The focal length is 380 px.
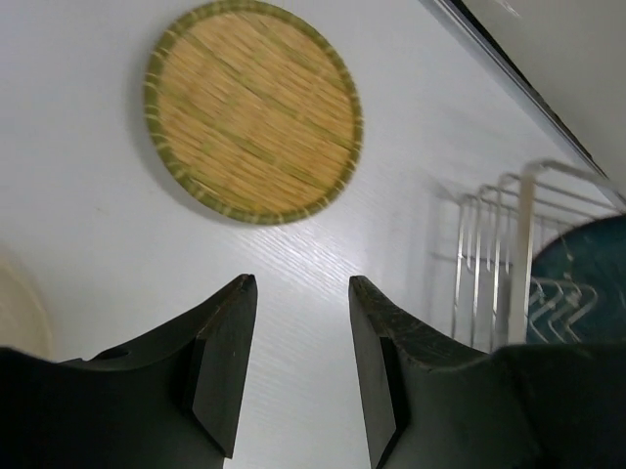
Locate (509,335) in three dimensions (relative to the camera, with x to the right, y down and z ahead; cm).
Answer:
(15.1, 7.5, 29.7)

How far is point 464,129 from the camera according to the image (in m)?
0.422

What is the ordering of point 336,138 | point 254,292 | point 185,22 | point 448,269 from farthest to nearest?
point 448,269
point 336,138
point 185,22
point 254,292

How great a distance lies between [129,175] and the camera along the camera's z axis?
0.895 feet

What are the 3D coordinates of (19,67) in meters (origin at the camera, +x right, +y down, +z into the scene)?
(-0.194, -0.112, 0.247)

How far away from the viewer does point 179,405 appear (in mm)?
69

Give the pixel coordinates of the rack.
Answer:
(509,245)

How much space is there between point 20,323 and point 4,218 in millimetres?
68

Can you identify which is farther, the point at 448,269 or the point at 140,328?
the point at 448,269

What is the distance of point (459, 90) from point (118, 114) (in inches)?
13.57

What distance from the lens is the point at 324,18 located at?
13.77 inches

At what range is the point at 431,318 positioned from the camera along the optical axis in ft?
1.275

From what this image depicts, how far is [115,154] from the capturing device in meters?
0.270

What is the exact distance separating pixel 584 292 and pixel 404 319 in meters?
0.361

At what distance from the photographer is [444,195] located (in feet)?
1.326

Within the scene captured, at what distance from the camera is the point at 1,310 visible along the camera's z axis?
23.6 cm

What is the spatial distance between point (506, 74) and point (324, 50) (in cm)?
26.5
